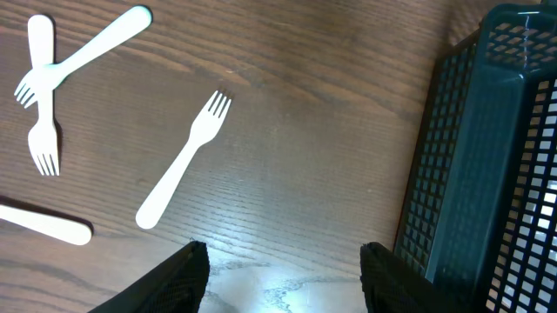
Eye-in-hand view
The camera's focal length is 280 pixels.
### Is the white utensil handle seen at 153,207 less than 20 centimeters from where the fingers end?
no

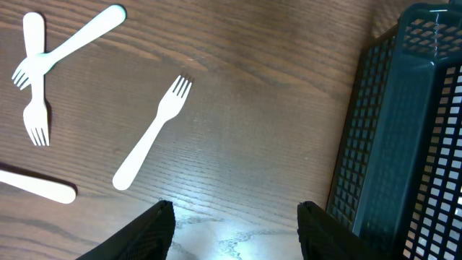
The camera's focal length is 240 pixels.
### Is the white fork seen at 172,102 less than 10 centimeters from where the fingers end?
no

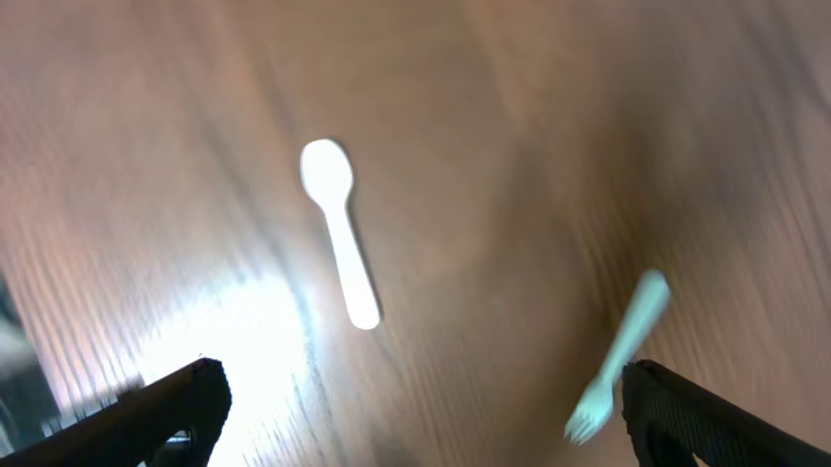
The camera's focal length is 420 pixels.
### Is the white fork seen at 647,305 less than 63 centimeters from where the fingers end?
yes

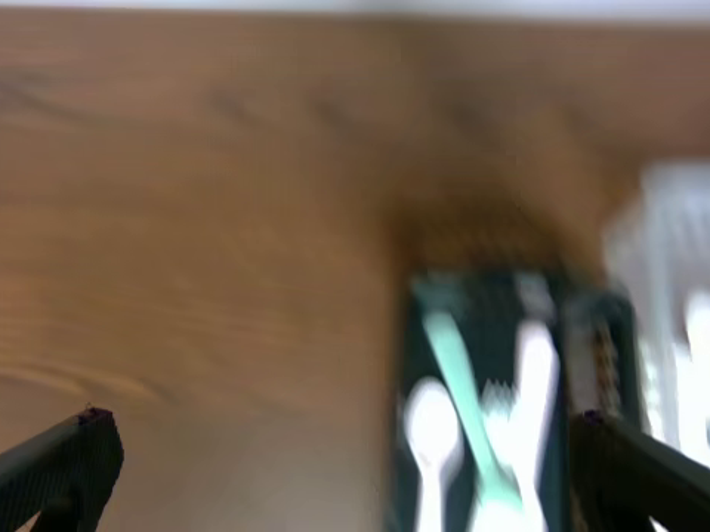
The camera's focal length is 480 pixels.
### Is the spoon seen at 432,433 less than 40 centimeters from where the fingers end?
yes

